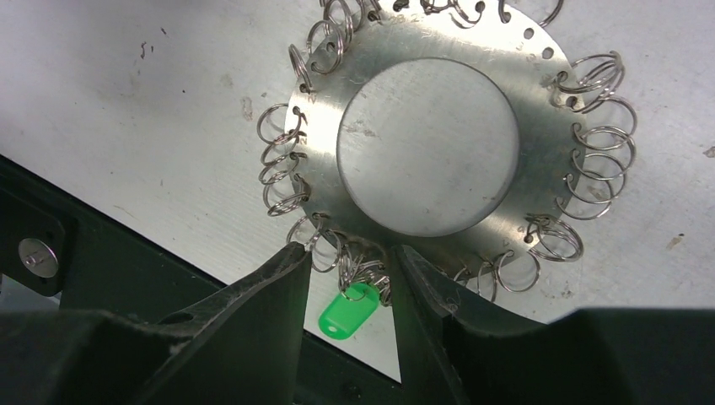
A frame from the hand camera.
- between point (351, 341) and point (414, 302) which is further from camera
- Point (351, 341) is further away.
- For point (124, 83) and point (294, 268), whose distance to the camera is larger?
- It would be point (124, 83).
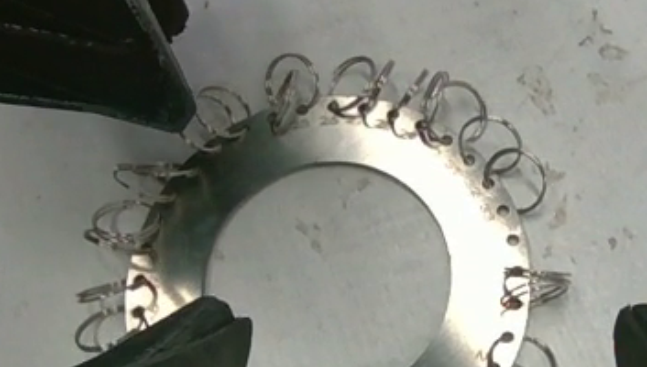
- between point (589, 329) and point (242, 120) which is further from camera
- Point (242, 120) is further away.
